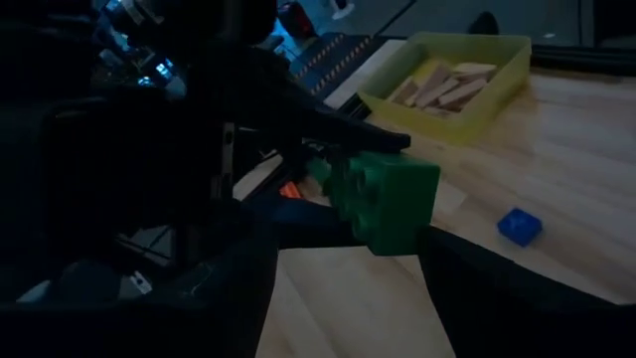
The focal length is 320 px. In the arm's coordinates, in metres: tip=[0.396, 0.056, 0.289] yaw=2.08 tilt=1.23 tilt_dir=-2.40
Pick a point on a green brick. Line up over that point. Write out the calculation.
Green brick: pixel (383, 199)
Going straight down, the gripper lands at: (365, 248)
Offset right in the image ~ 0.014 m
Offset up in the image ~ 0.007 m
Image right, in the arm's axes = (cos(yaw), sin(yaw)) = (cos(2.08), sin(2.08)) = (-0.487, 0.873)
Image up, in the arm's axes = (-sin(yaw), cos(yaw)) = (-0.873, -0.487)
Move = offset right * image right + offset up * image up = 0.014 * (-0.487, 0.873) + 0.007 * (-0.873, -0.487) = (-0.013, 0.009) m
New position = tip + move = (0.396, 0.056) + (-0.013, 0.009) = (0.383, 0.065) m
Distance to move = sqrt((-0.013)**2 + 0.009**2) = 0.016 m
Lined up already (within 0.02 m)? 0.016 < 0.02, so yes
